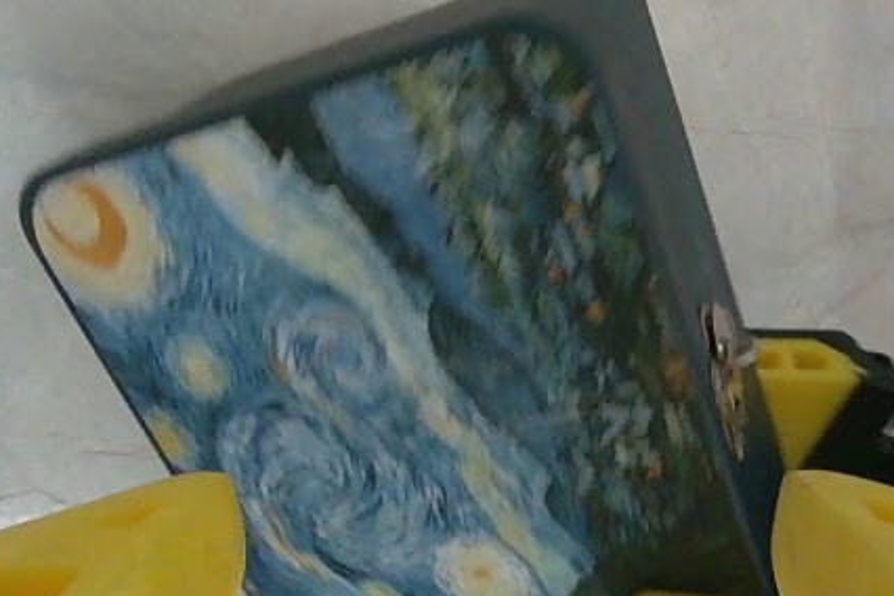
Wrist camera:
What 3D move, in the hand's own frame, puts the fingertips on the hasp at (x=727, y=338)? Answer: 4.8 centimeters to the right; 3.2 centimeters down; 7.9 centimeters forward.
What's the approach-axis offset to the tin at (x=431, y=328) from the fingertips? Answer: ~5.9 centimeters.
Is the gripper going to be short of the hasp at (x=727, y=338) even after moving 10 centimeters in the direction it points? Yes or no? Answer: No.
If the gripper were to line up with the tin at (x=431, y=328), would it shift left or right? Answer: Left.
